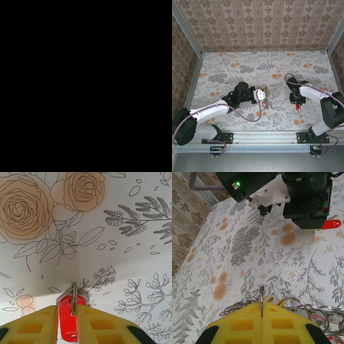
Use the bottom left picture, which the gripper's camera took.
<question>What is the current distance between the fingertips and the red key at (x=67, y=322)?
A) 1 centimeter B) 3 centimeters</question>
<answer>B)</answer>
